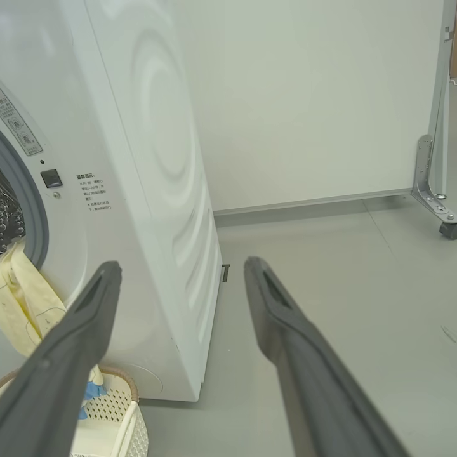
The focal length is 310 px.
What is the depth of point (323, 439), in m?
0.06
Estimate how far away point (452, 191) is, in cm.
101.3
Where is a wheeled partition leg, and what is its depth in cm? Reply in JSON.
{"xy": [454, 224], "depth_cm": 80.5}
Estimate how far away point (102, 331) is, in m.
0.09
